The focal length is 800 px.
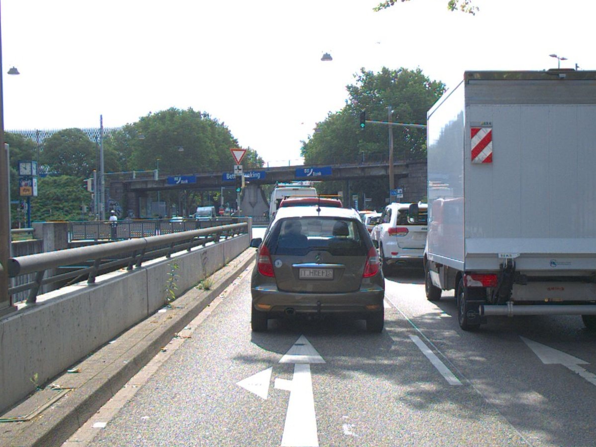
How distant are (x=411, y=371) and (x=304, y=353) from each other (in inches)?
54.3

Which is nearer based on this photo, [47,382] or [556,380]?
[47,382]

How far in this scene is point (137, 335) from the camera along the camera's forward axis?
9197 mm

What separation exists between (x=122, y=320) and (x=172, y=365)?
1.47m

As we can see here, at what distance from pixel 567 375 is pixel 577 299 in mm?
3386

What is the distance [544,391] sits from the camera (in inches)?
276

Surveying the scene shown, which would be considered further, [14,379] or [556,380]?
[556,380]

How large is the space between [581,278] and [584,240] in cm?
77

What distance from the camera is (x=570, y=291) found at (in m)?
10.0

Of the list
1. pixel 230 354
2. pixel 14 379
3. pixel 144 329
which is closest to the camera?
pixel 14 379

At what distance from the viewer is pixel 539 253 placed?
9.62 m

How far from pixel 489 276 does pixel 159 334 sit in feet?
13.1

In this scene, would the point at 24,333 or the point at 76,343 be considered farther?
the point at 76,343

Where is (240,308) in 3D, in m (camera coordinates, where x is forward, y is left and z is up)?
(12.93, 0.91, -1.30)

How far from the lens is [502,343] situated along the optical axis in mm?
9579

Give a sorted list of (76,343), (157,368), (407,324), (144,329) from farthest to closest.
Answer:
(407,324), (144,329), (157,368), (76,343)

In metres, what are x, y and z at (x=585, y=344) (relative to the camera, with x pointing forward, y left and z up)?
(9.48, -3.43, -1.37)

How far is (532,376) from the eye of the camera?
25.2 ft

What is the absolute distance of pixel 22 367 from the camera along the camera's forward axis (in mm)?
5994

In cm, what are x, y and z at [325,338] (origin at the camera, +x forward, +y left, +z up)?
(986, -35, -134)

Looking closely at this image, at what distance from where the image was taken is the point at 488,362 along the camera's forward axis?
8319 mm

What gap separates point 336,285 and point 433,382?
3038mm

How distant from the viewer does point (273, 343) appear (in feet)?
31.4
